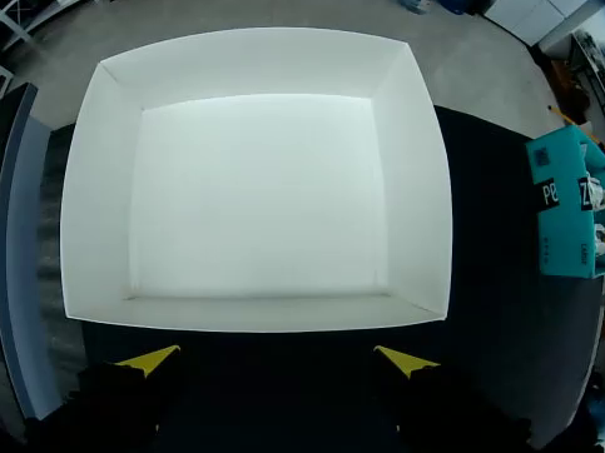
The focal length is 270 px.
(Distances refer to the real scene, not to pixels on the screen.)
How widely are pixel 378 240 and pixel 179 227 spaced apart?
0.904 feet

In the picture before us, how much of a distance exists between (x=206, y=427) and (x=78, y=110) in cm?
58.6

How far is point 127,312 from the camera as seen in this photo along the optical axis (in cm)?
23.1

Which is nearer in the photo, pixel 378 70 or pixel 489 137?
pixel 378 70

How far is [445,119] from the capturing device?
39.8 centimetres

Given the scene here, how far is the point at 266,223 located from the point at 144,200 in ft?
0.60

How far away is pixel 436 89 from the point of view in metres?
0.38

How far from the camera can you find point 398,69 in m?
0.27

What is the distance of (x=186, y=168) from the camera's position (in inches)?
13.50

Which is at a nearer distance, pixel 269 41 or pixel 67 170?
pixel 67 170

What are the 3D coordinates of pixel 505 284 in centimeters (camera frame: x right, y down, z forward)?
(38.3, 9.5, 37.9)

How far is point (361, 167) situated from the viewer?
367 mm

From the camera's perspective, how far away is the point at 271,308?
0.914 feet

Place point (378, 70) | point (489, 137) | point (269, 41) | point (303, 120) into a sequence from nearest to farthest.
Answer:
point (269, 41) → point (378, 70) → point (303, 120) → point (489, 137)

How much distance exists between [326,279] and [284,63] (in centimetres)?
29.3

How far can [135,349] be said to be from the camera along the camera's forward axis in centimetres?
30.8

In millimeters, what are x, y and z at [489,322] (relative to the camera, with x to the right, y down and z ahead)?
(343, 160, 368)

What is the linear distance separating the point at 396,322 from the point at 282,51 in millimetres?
321

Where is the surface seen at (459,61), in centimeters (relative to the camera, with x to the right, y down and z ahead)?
(26.1, -27.4, 31.5)

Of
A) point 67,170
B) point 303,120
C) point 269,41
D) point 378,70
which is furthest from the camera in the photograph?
point 303,120

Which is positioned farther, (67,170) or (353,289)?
(353,289)

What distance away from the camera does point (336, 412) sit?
32.7 centimetres

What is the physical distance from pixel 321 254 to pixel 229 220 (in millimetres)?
129
